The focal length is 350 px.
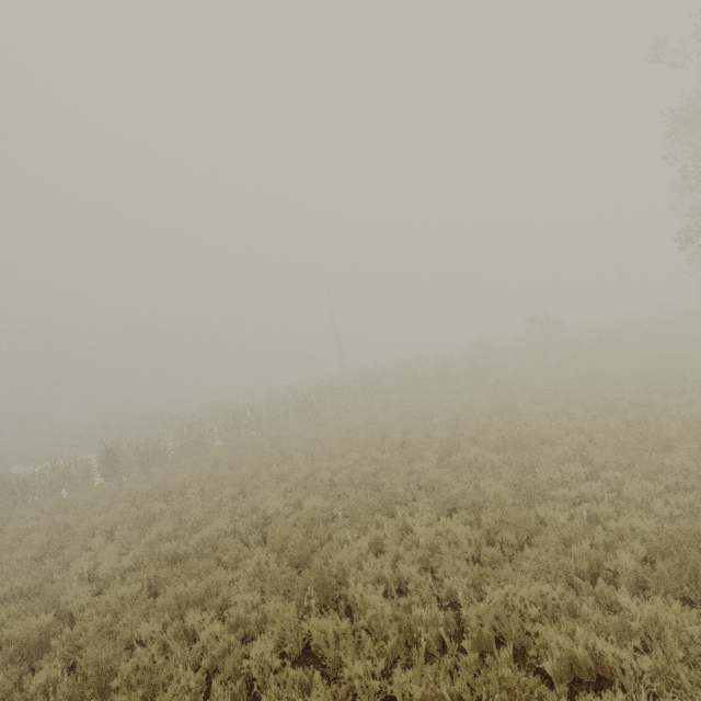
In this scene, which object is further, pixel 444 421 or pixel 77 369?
pixel 77 369

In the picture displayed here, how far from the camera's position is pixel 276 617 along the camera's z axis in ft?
17.3

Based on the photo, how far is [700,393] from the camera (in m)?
11.0

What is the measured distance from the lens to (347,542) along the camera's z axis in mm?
6930

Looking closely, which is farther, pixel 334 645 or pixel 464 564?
pixel 464 564

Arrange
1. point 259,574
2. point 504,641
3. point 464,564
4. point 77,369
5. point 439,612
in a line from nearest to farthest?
1. point 504,641
2. point 439,612
3. point 464,564
4. point 259,574
5. point 77,369

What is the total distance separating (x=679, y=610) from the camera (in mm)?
3744

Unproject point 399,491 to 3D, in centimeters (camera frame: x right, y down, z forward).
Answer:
(121, 350, 871)

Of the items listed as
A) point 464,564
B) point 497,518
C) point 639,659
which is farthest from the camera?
point 497,518

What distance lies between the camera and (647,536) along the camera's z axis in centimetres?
528

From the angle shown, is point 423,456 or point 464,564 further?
point 423,456

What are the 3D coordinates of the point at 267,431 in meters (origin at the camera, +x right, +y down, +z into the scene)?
(-4.73, 4.60, 20.03)

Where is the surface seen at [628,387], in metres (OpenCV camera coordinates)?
(11.25, 1.49, 14.20)

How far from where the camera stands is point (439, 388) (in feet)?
73.4

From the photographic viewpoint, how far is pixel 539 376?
20.5 metres

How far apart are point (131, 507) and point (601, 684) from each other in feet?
41.1

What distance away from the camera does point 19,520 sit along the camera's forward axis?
11.8m

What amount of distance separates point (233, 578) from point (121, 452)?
13.4 m

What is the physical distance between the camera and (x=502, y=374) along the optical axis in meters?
23.1
